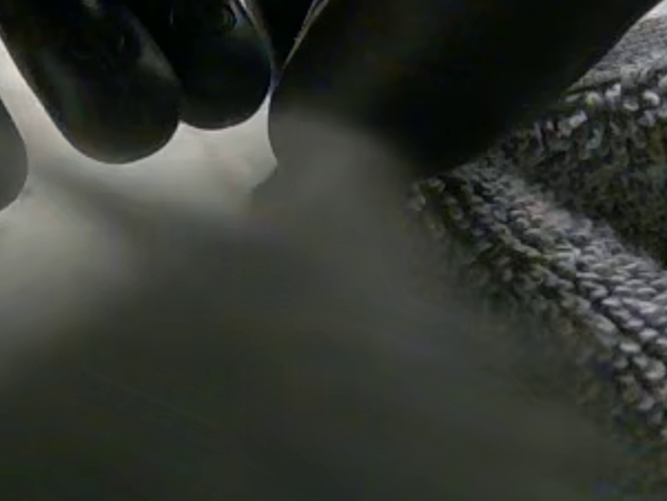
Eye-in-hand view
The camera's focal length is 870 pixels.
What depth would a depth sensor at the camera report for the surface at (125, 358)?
I'd estimate 21 in.

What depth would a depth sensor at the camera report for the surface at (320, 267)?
I'd estimate 23 in.

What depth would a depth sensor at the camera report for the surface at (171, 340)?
I'd estimate 22 in.

